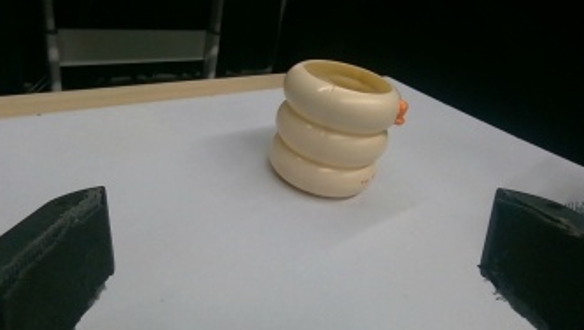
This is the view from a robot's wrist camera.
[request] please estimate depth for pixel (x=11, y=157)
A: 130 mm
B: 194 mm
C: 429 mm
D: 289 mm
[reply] D: 289 mm
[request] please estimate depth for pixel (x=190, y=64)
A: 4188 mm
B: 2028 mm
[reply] B: 2028 mm
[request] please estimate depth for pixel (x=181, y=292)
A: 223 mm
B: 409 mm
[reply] A: 223 mm
